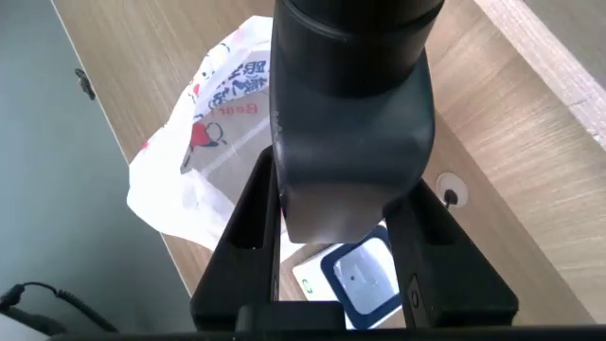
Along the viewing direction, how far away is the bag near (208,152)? 41.0cm.
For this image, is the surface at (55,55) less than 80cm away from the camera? No.
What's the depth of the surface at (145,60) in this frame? 40.9cm.
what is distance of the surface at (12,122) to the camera 93.9cm.
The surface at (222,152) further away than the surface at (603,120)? Yes.
